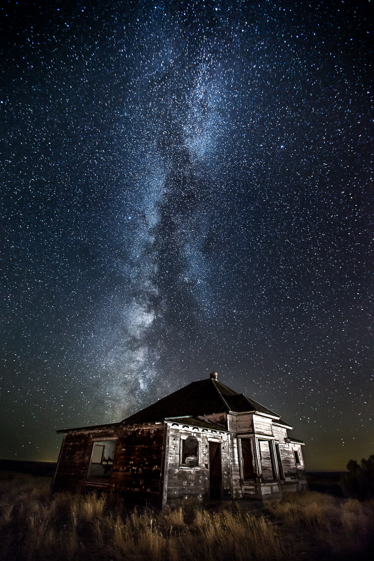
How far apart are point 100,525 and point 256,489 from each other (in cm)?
963

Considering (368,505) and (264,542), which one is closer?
(264,542)

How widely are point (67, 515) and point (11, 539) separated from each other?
12.6ft

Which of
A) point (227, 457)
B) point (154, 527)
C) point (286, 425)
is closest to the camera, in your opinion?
point (154, 527)

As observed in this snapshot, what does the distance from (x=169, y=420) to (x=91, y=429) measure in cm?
620

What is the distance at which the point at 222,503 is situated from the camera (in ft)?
40.2

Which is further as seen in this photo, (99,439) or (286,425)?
(286,425)

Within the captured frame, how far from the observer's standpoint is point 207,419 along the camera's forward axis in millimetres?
16578

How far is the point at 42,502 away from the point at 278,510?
10.8 meters

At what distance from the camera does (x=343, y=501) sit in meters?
15.4

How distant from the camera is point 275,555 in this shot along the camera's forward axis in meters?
6.13

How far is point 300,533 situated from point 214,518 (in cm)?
274

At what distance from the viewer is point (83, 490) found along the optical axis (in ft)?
47.1

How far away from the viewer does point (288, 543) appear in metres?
7.04

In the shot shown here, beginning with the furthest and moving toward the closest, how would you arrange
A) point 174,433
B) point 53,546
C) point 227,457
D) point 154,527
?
point 227,457 → point 174,433 → point 154,527 → point 53,546

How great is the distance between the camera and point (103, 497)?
39.8 feet

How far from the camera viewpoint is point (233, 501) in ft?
43.5

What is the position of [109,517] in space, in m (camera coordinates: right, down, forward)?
(-2.79, 8.51, 9.41)

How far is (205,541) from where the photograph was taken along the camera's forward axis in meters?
6.95

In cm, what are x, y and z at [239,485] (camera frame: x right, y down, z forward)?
(293, 1145, 1461)

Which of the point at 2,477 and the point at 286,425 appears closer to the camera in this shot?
the point at 286,425

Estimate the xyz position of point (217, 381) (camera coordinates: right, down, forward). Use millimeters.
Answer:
(2608, 8631, 22406)

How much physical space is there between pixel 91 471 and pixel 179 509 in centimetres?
1001
